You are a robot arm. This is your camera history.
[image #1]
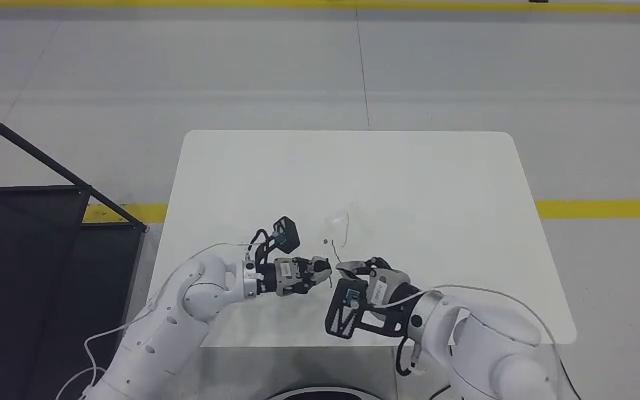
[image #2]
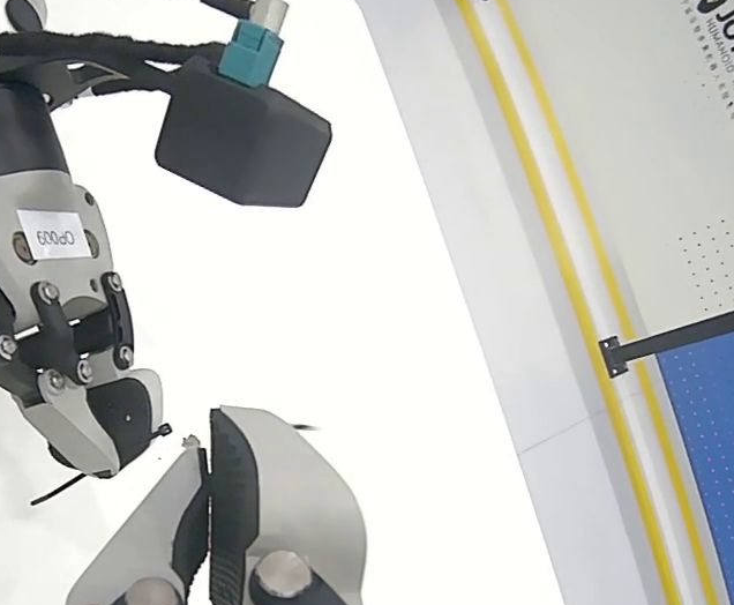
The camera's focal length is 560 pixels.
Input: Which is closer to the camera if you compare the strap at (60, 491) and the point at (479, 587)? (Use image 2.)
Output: the strap at (60, 491)
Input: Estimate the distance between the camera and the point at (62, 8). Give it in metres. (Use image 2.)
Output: 0.404 m
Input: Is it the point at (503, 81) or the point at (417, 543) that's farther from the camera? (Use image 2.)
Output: the point at (503, 81)
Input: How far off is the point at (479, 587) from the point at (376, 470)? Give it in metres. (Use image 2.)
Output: 0.152 m
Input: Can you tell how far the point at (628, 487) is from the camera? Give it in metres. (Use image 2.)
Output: 1.752 m
